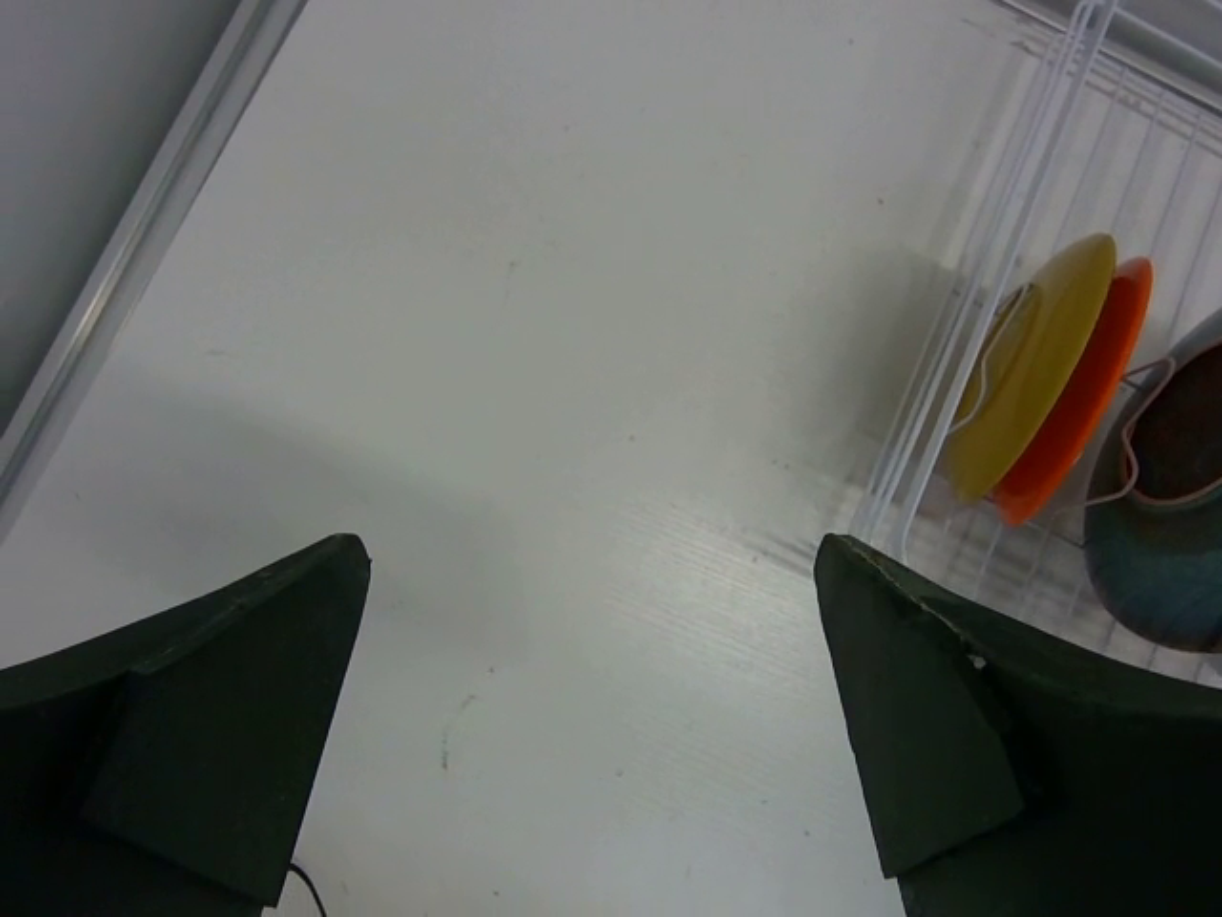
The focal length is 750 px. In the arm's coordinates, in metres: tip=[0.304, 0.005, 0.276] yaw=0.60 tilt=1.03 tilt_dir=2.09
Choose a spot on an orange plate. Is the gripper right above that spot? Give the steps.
Orange plate: pixel (1075, 415)
Where the gripper would land: (542, 564)
Gap right in the image ~ 0.227 m
Gap up in the image ~ 0.062 m
Image right, in the arm's axes = (cos(yaw), sin(yaw)) = (cos(0.60), sin(0.60)) = (0.825, 0.565)
Image up, in the arm's axes = (-sin(yaw), cos(yaw)) = (-0.565, 0.825)
Move = gap right * image right + gap up * image up = 0.227 * (0.825, 0.565) + 0.062 * (-0.565, 0.825) = (0.152, 0.179) m
Goal = tip + move = (0.304, 0.005) + (0.152, 0.179) = (0.456, 0.184) m
Length of the move = sqrt(0.152**2 + 0.179**2) = 0.235 m
Lined up (within 0.02 m)? 0.235 >= 0.02, so no
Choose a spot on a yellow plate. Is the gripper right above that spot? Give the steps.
Yellow plate: pixel (1033, 352)
Where the gripper would land: (542, 564)
Gap right in the image ~ 0.213 m
Gap up in the image ~ 0.092 m
Image right, in the arm's axes = (cos(yaw), sin(yaw)) = (cos(0.60), sin(0.60)) = (0.825, 0.565)
Image up, in the arm's axes = (-sin(yaw), cos(yaw)) = (-0.565, 0.825)
Move = gap right * image right + gap up * image up = 0.213 * (0.825, 0.565) + 0.092 * (-0.565, 0.825) = (0.124, 0.196) m
Goal = tip + move = (0.304, 0.005) + (0.124, 0.196) = (0.428, 0.201) m
Length of the move = sqrt(0.124**2 + 0.196**2) = 0.232 m
Lined up (within 0.02 m)? 0.232 >= 0.02, so no
